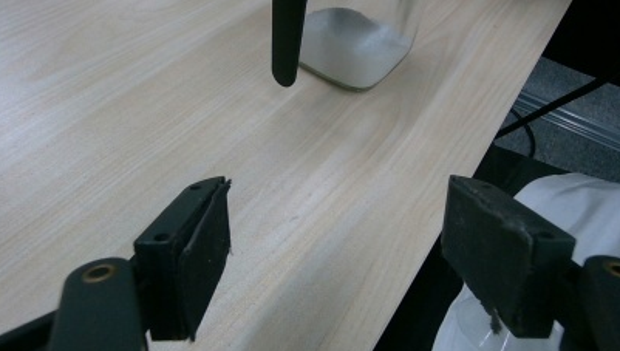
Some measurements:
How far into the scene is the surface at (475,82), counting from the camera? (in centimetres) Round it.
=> 23 cm
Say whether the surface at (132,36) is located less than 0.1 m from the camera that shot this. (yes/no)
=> No
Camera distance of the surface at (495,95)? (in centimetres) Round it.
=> 22 cm
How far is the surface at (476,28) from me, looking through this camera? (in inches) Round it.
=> 10 in
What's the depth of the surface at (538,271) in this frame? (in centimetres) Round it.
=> 7 cm
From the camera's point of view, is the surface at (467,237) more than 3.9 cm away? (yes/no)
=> Yes
